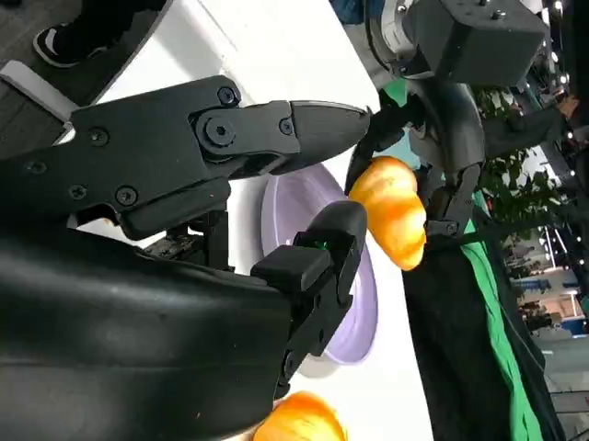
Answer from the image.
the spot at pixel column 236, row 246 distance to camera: 27 cm
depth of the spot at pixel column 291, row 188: 35 cm
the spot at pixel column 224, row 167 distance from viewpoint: 7 cm
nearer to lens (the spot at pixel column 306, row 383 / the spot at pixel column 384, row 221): The spot at pixel column 384, row 221
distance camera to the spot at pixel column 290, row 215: 34 cm
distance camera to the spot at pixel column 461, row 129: 23 cm
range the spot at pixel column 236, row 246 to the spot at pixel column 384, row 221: 11 cm
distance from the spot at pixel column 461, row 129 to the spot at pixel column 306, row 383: 23 cm
